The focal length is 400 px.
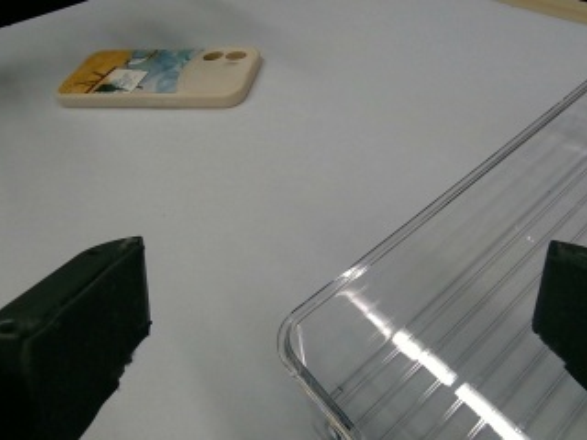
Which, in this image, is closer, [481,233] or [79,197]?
[481,233]

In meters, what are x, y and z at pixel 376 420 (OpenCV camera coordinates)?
(0.033, 0.079, 0.155)

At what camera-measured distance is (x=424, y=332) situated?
175 millimetres

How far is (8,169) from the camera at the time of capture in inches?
11.61

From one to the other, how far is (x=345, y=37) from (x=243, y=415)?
312 millimetres

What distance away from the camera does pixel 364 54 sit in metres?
0.329

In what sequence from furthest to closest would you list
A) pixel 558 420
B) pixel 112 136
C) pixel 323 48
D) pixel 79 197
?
pixel 323 48, pixel 112 136, pixel 79 197, pixel 558 420

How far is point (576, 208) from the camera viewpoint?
0.204 meters

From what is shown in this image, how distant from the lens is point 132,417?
0.170 metres

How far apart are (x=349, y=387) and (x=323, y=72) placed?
0.244m

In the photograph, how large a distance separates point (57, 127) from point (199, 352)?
0.794 feet

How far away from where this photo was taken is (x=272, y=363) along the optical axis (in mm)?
176

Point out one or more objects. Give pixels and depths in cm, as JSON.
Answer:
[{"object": "phone", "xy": [160, 77], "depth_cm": 32.7}]

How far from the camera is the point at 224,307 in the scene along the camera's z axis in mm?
197

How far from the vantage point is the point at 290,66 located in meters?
0.331

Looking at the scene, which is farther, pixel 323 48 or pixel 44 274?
pixel 323 48

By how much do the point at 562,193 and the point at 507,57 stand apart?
141 millimetres

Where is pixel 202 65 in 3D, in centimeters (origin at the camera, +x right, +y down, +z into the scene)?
(-7.5, -12.9, 33.2)
